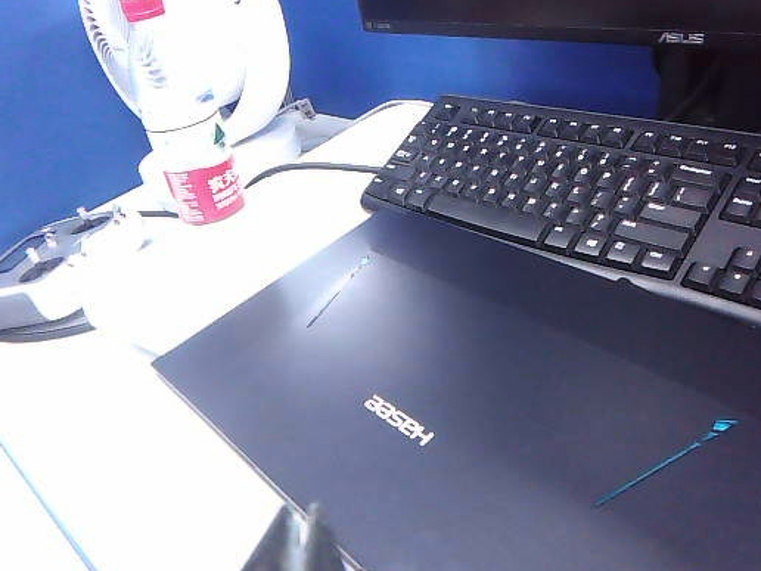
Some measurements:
teleop check: sideways distance from claw to the black laptop near (x=516, y=428)? No need to be exact.
Answer:
right by 85 millimeters
The separate black keyboard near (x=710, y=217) sits on which side of the fingers, left or right?
Answer:
right
How far in the gripper's pointing direction does the black laptop near (x=516, y=428) lie beyond the fingertips? No need to be exact.
Answer:
190 millimeters
Could you estimate how far the separate black keyboard is from the camera? No need to be exact.
Answer:
451 millimeters
